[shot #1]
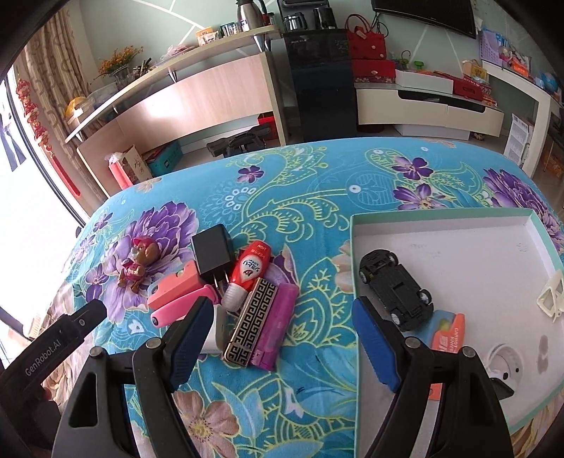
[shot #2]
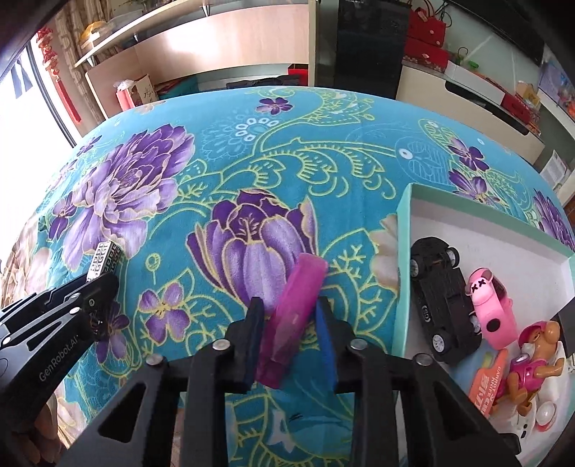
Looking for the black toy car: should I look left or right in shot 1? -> right
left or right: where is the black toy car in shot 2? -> right
